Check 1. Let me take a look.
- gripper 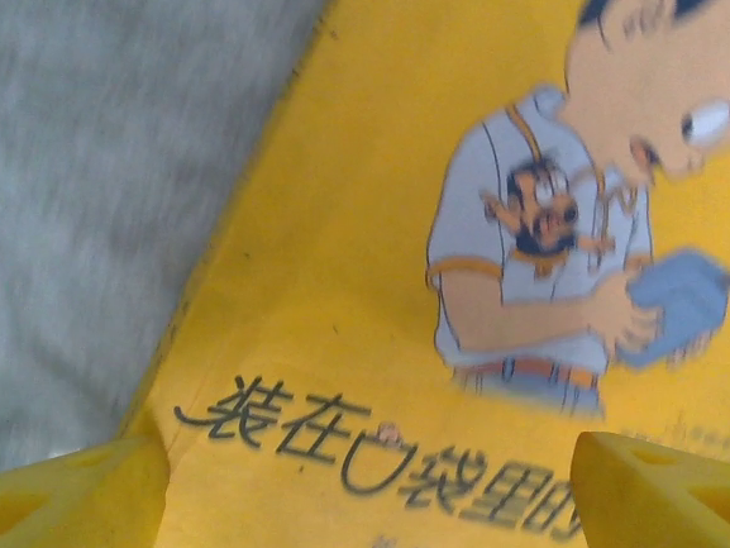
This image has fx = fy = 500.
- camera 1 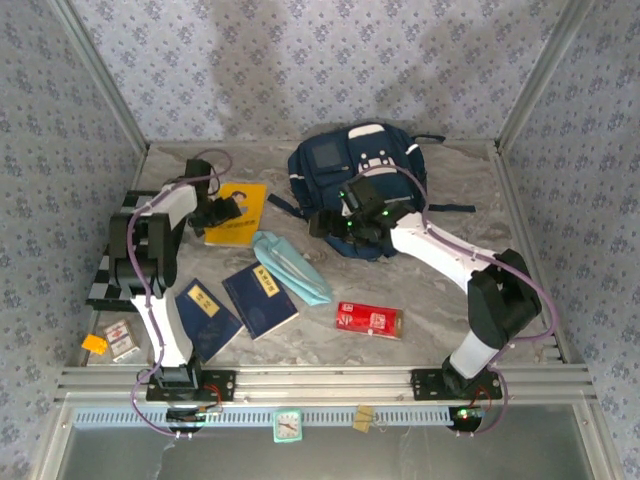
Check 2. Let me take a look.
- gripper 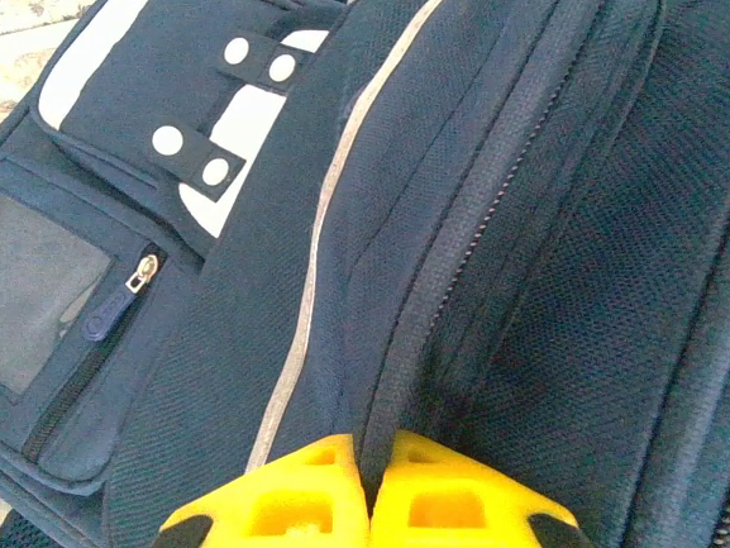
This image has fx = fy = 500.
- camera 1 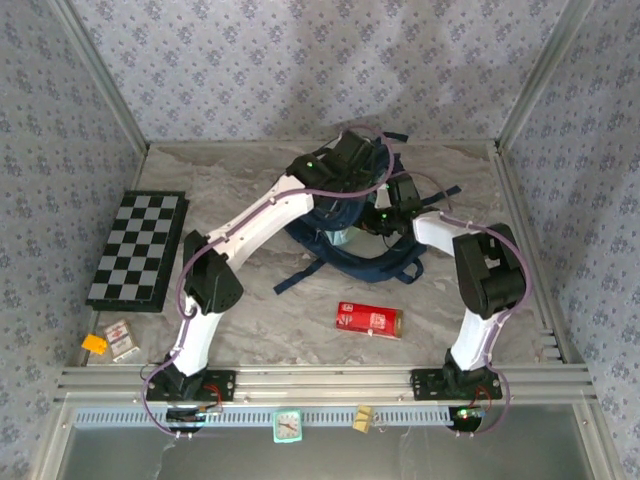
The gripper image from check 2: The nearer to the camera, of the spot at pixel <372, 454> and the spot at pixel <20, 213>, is the spot at pixel <372, 454>.
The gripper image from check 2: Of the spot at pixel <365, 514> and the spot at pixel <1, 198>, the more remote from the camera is the spot at pixel <1, 198>.
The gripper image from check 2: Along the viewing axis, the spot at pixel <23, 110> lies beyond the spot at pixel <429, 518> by 228 mm.
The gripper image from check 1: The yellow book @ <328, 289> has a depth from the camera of 91 mm.
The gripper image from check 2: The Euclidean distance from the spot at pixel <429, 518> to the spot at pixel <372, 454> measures 12 mm.
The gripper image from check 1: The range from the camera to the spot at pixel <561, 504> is 116 mm.
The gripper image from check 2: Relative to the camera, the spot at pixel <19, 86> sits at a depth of 348 mm.
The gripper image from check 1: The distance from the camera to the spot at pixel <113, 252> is 94 mm.
